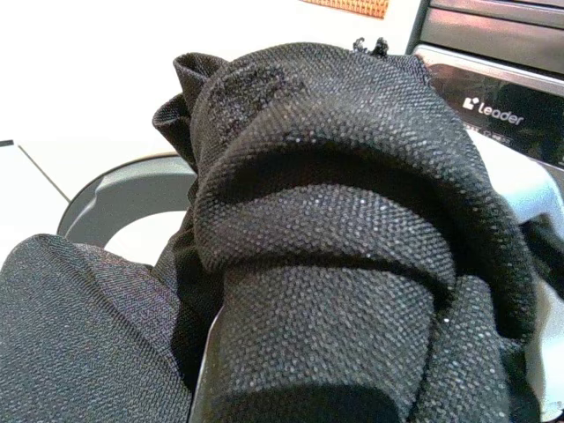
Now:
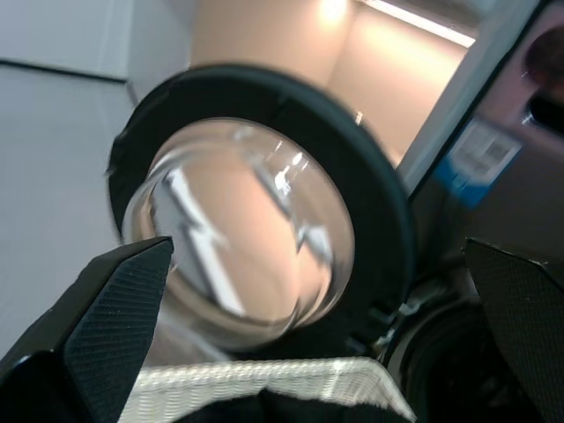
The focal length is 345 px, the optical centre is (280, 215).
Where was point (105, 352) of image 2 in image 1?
on the gripper
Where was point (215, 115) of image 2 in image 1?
[150, 210]
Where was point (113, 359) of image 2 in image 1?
on the gripper
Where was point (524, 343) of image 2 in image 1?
on the gripper
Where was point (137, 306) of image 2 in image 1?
on the gripper
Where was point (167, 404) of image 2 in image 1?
out of view
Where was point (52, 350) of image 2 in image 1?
on the gripper
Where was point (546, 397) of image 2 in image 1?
on the gripper
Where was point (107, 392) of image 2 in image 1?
on the gripper
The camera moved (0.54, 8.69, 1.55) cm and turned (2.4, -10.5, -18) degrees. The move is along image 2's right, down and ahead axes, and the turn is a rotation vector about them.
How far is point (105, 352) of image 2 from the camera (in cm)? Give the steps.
Match in image 1: it moves with the camera, so can't triangulate
Estimated depth: about 7.6 cm
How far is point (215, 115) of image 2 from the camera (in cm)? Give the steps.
Match in image 1: (150, 210)
Lens distortion: small
Corrected for the turn = (150, 210) rotated by (-2.4, 10.5, 18) degrees = (223, 196)
Parallax in y = 196 - 115 = 81 px
Pixels from centre = 196 - 215 = -19 px
Depth = (focal length * move down - pixels from centre * move ahead) / parallax = (345 * 8.69 - (-19) * 1.55) / 81 = (2998.05 - (-29.45)) / 81 = 3027.5 / 81 = 37.4 cm
